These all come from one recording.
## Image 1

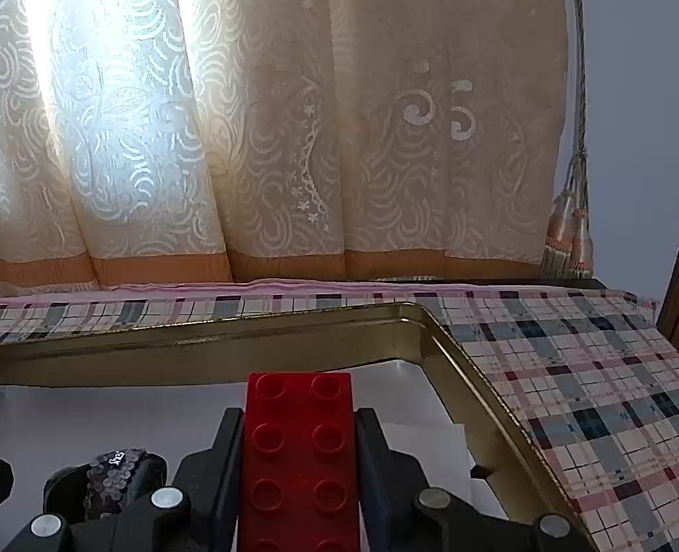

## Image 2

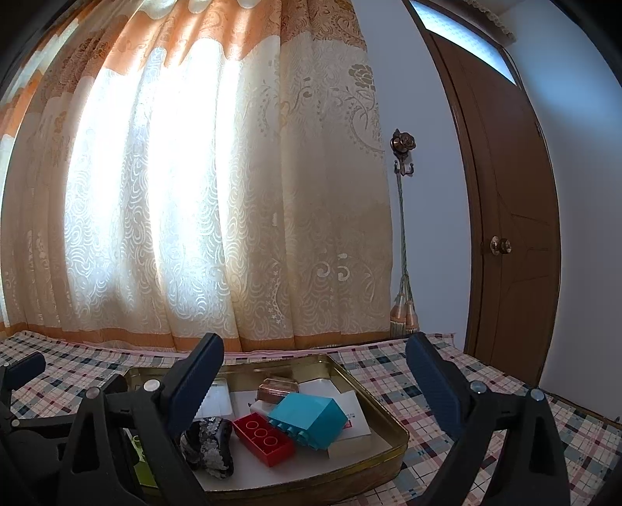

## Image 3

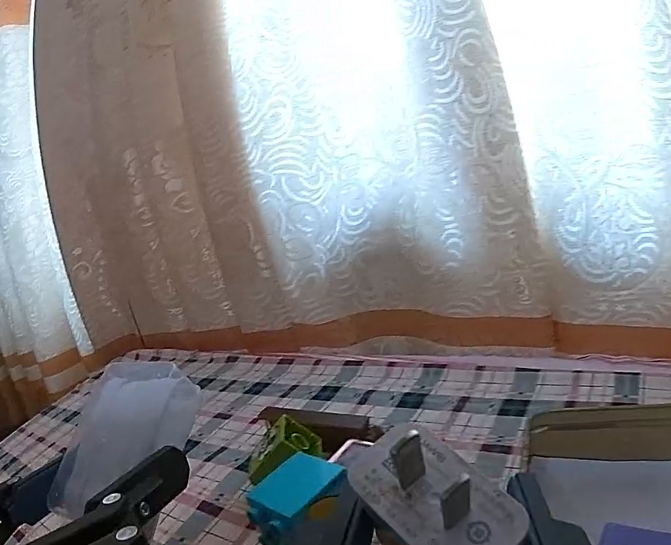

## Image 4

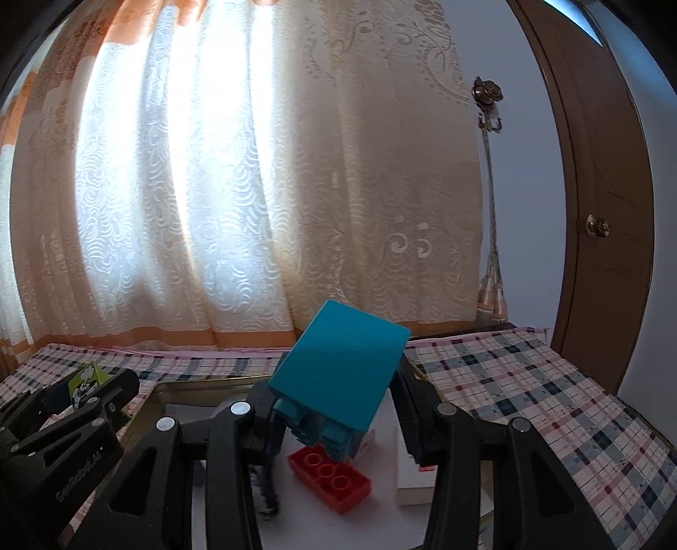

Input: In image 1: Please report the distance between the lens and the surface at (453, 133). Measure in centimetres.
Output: 32
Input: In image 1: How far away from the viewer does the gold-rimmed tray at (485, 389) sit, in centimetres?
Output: 18
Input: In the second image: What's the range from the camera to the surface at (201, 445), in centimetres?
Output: 15
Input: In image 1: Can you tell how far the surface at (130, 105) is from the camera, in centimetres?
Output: 28
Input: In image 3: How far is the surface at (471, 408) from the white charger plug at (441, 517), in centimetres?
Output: 27
